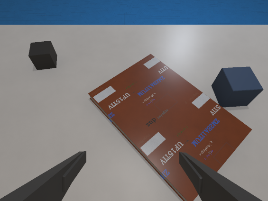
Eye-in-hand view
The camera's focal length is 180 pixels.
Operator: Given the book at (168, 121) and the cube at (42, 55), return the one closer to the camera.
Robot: the book
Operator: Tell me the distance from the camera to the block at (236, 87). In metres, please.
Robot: 0.291 m
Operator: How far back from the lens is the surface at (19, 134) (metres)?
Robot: 0.292 m
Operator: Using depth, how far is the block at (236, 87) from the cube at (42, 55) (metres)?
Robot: 0.346 m
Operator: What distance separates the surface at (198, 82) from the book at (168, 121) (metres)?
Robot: 0.120 m
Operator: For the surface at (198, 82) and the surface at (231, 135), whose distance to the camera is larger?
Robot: the surface at (198, 82)
